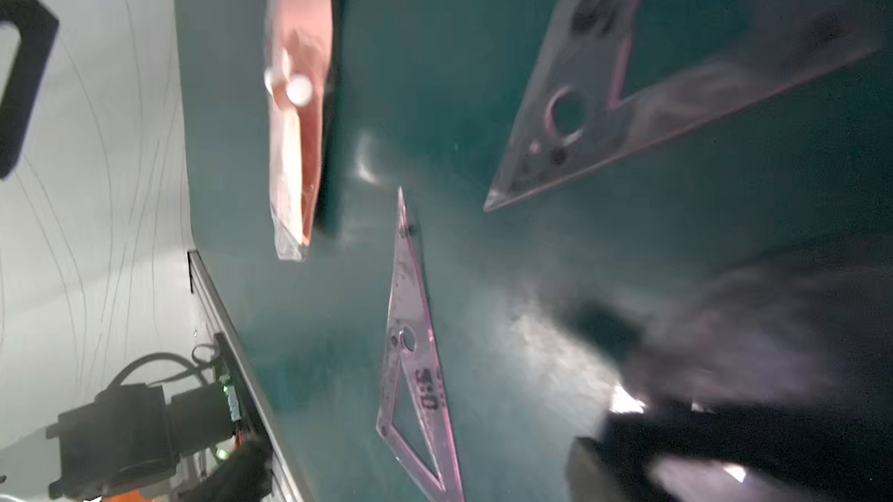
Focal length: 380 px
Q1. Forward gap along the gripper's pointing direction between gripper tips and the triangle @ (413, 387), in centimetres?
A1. 5.9 cm

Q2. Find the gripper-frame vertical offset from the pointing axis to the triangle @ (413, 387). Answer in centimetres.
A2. 3.4 cm down

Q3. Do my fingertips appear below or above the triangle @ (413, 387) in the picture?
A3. below

